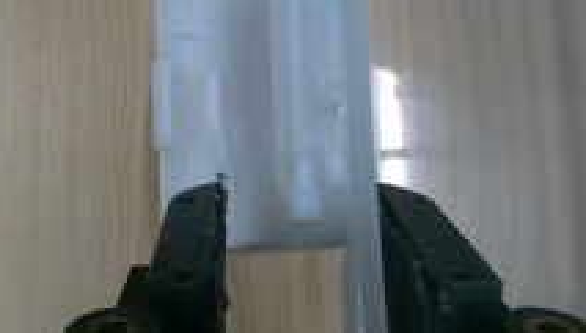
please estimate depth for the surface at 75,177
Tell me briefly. 17.8 centimeters from the camera.
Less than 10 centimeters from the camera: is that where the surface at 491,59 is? No
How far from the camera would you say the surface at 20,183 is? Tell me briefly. That's 17.6 centimeters.
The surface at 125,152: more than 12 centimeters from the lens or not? Yes
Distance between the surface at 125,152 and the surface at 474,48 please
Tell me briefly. I get 11.2 centimeters.
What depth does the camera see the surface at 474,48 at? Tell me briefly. Around 19.1 centimeters.
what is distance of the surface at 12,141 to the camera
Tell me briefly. Roughly 17.8 centimeters from the viewpoint.
